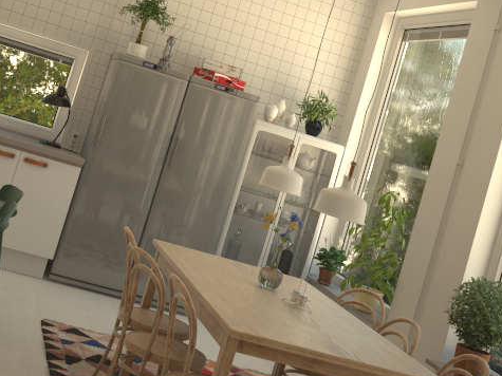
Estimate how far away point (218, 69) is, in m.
7.373
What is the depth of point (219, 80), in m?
7.364
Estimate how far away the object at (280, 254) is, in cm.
457.1
